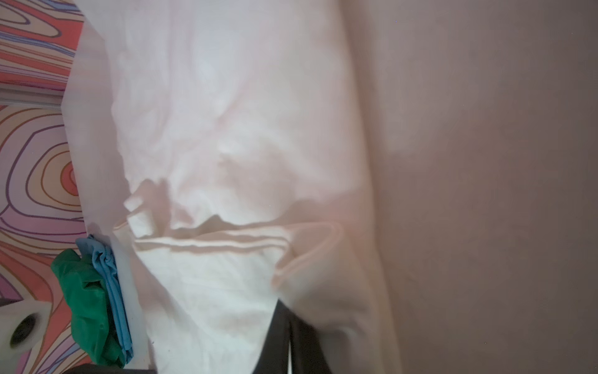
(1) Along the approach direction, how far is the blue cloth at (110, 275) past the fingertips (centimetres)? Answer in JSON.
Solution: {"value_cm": 19.3}
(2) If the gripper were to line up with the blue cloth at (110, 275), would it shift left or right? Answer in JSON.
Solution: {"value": "left"}
